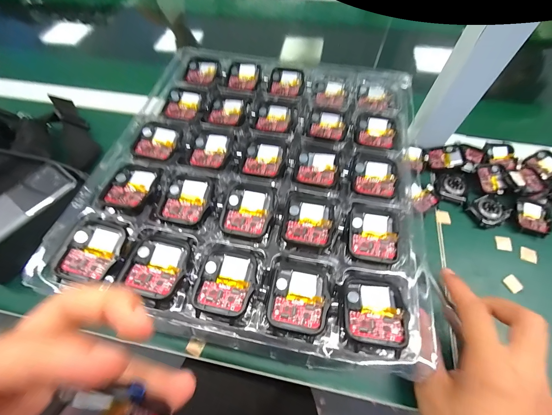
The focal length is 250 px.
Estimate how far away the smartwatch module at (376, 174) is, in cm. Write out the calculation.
Edges: (352, 173), (397, 180)
Actual size ≈ 3.8 cm
Size in pixels = √((397 − 352)² + (180 − 173)²) = 46 px
Distance = focal length × actual size ÷ size in pixels = 250 × 3.8 ÷ 46 = 20.7 cm
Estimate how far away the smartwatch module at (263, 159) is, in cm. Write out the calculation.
Edges: (245, 156), (282, 163)
Actual size ≈ 3.4 cm
Size in pixels = √((282 − 245)² + (163 − 156)²) = 38 px
Distance = focal length × actual size ÷ size in pixels = 250 × 3.4 ÷ 38 = 22.4 cm
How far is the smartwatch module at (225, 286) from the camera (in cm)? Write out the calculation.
Edges: (235, 249), (217, 315)
Actual size ≈ 4.6 cm
Size in pixels = √((235 − 217)² + (315 − 249)²) = 68 px
Distance = focal length × actual size ÷ size in pixels = 250 × 4.6 ÷ 68 = 16.9 cm
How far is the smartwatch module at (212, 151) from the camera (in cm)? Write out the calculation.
Edges: (192, 151), (228, 151)
Actual size ≈ 3.2 cm
Size in pixels = 228 − 192 = 36 px
Distance = focal length × actual size ÷ size in pixels = 250 × 3.2 ÷ 36 = 22.2 cm
